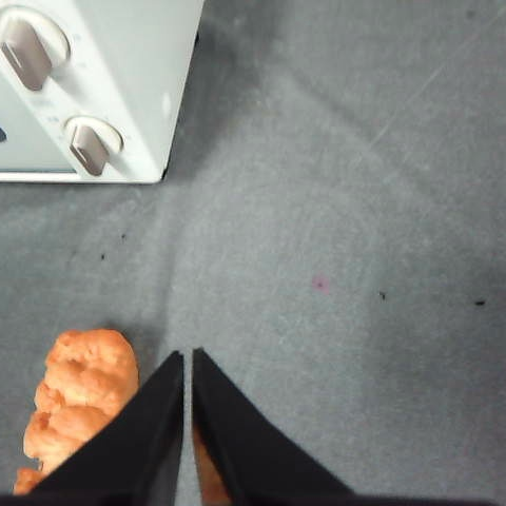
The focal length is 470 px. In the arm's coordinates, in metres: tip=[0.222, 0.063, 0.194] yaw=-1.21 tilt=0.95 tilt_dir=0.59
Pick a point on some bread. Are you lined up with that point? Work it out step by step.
Bread: pixel (77, 405)
Where the gripper would land if it went straight down: (274, 461)
Gap right in the image ≈ -0.101 m
Gap up in the image ≈ 0.025 m
Image right, in the arm's axes = (cos(yaw), sin(yaw)) = (cos(-1.21), sin(-1.21)) = (0.353, -0.936)
Image up, in the arm's axes = (-sin(yaw), cos(yaw)) = (0.936, 0.353)
Move = gap right × image right + gap up × image up = -0.101 × (0.353, -0.936) + 0.025 × (0.936, 0.353) = (-0.012, 0.103) m
Target = tip + move = (0.222, 0.063) + (-0.012, 0.103) = (0.210, 0.166) m
Length of the move = √((-0.012)² + 0.103²) = 0.104 m
Lined up (within 0.02 m)? 0.104 ≥ 0.02, so no
